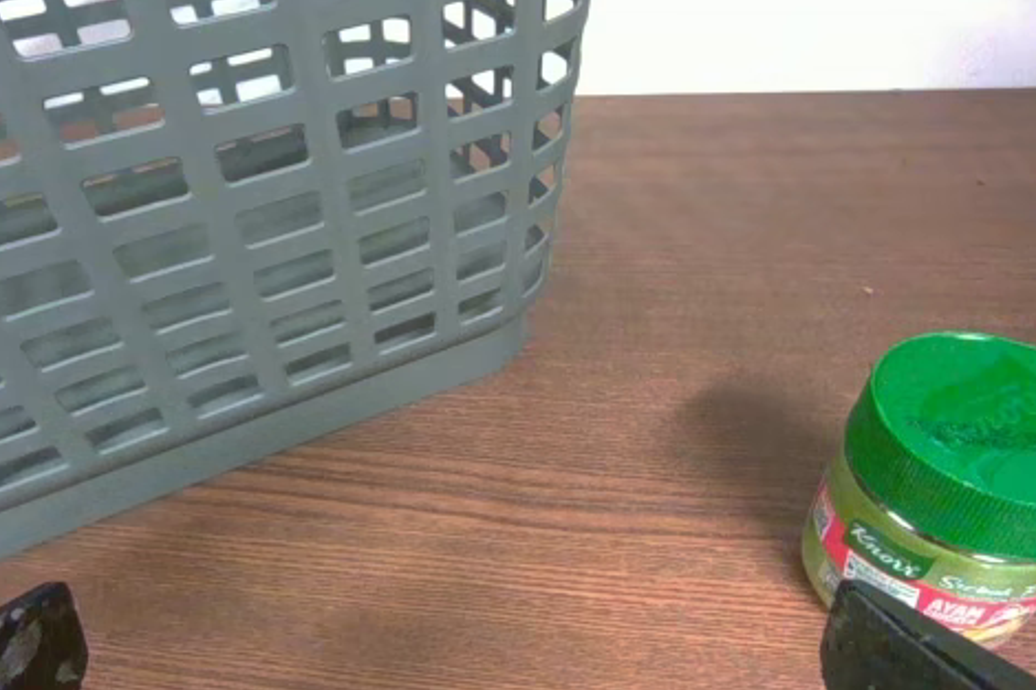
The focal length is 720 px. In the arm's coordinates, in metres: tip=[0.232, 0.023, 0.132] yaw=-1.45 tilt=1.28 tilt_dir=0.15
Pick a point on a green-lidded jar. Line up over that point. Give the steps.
Green-lidded jar: at (990, 470)
Going straight down, the gripper lands: below the image
Gap right in the image ~ 0.131 m
Gap up in the image ~ 0.070 m
Image right, in the arm's axes = (cos(yaw), sin(yaw)) = (cos(-1.45), sin(-1.45)) = (0.121, -0.993)
Image up, in the arm's axes = (-sin(yaw), cos(yaw)) = (0.993, 0.121)
Move = gap right * image right + gap up * image up = 0.131 * (0.121, -0.993) + 0.070 * (0.993, 0.121) = (0.085, -0.122) m
New position = tip + move = (0.232, 0.023) + (0.085, -0.122) = (0.317, -0.099) m
Distance to move = sqrt(0.085**2 + (-0.122)**2) = 0.149 m
Lined up already (within 0.02 m)? 0.149 >= 0.02, so no
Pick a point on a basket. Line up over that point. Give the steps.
Basket: at (95, 296)
Going straight down, the gripper lands: below the image
Gap right in the image ~ -0.114 m
Gap up in the image ~ 0.126 m
Image right, in the arm's axes = (cos(yaw), sin(yaw)) = (cos(-1.45), sin(-1.45)) = (0.121, -0.993)
Image up, in the arm's axes = (-sin(yaw), cos(yaw)) = (0.993, 0.121)
Move = gap right * image right + gap up * image up = -0.114 * (0.121, -0.993) + 0.126 * (0.993, 0.121) = (0.111, 0.128) m
New position = tip + move = (0.232, 0.023) + (0.111, 0.128) = (0.343, 0.151) m
Distance to move = sqrt(0.111**2 + 0.128**2) = 0.169 m
Lined up already (within 0.02 m)? 0.169 >= 0.02, so no
